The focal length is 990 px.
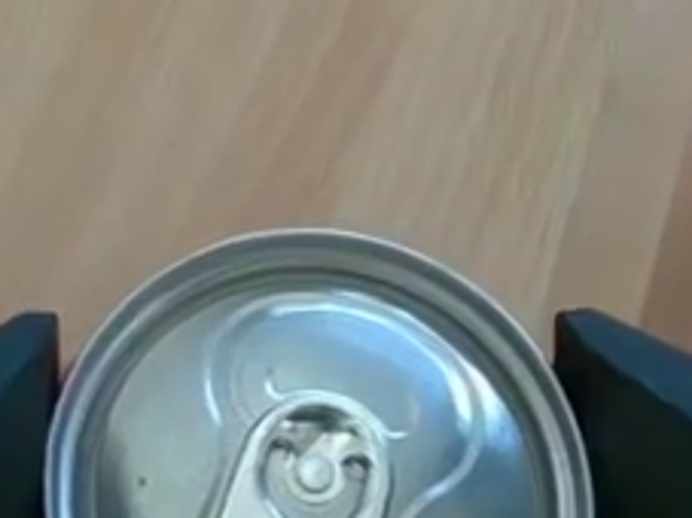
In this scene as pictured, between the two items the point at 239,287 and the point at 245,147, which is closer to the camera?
the point at 239,287

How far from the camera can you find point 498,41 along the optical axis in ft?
0.802

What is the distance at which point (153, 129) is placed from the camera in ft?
0.806

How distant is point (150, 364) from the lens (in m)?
0.099

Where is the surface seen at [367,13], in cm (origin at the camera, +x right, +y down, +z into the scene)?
(0.5, -6.2, 24.9)

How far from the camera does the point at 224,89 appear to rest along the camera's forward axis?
0.247 meters

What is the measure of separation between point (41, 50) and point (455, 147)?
4.40 inches

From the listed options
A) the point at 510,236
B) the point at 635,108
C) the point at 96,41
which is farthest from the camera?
the point at 635,108

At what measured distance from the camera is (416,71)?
24.4cm

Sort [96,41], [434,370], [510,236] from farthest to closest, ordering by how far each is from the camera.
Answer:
[96,41]
[510,236]
[434,370]

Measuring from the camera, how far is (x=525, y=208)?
234 millimetres

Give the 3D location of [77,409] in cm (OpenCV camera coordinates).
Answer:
(-2.7, 1.5, 9.7)

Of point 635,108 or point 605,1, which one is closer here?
point 605,1

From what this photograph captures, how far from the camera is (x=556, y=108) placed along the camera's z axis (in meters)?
0.239

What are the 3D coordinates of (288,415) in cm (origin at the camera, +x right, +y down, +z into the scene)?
(-0.6, 1.5, 9.7)

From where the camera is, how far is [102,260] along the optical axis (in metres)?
0.238

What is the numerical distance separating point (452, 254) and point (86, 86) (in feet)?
0.337

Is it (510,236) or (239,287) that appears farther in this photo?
(510,236)

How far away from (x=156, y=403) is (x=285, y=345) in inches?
0.55

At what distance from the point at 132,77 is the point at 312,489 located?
0.580 feet

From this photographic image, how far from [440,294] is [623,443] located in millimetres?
21

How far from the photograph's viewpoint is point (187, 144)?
0.244 metres

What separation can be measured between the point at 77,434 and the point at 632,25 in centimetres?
35.1
